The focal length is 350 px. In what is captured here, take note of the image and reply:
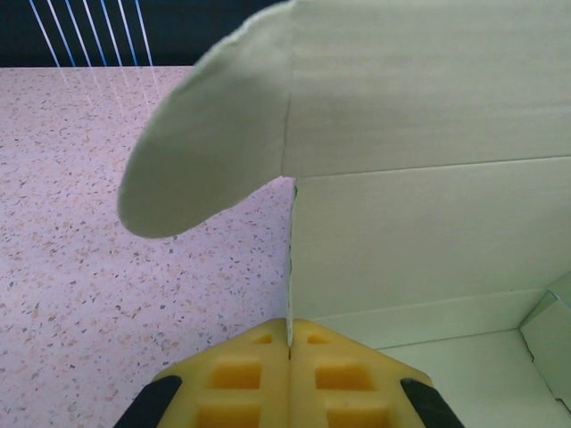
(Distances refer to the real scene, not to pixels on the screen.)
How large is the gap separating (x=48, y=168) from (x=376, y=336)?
0.281 metres

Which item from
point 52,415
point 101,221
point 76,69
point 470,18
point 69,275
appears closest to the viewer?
point 470,18

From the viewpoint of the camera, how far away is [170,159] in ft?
0.212

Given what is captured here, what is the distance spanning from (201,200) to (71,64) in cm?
45.8

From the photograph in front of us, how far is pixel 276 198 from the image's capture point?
269mm

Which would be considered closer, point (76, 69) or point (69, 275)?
point (69, 275)

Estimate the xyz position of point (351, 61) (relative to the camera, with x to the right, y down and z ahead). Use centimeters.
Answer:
(1.2, -2.7, 6.2)

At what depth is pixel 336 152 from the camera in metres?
0.078

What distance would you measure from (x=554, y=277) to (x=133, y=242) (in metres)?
0.238

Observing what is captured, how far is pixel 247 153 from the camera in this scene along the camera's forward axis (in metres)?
0.071

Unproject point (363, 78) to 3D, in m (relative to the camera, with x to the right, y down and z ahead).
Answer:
(0.015, -0.025, 0.065)

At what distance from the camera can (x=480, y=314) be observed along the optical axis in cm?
17.1

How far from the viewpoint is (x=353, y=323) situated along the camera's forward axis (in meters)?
0.157

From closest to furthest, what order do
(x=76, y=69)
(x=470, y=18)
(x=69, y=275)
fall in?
1. (x=470, y=18)
2. (x=69, y=275)
3. (x=76, y=69)

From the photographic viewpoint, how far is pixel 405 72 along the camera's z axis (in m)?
0.066

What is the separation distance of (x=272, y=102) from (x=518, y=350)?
20.4cm

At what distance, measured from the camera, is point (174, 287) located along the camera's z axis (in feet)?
0.698

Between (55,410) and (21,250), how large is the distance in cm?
11.3

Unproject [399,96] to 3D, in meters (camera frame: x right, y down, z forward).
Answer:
(0.023, -0.024, 0.070)

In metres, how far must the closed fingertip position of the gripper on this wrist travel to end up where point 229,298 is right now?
0.123

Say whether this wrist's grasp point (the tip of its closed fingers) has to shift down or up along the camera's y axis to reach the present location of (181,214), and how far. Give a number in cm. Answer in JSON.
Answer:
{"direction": "up", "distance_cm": 3.4}

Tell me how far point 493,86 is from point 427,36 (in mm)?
22

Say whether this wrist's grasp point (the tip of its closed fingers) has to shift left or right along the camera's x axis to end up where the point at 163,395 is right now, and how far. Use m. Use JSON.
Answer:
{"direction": "left", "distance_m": 0.022}

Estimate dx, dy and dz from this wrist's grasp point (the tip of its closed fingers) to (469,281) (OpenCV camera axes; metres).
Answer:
(0.075, -0.006, 0.050)

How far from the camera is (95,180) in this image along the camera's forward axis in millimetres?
275

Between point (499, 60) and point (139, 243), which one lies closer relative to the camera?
point (499, 60)

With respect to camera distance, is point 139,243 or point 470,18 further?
point 139,243
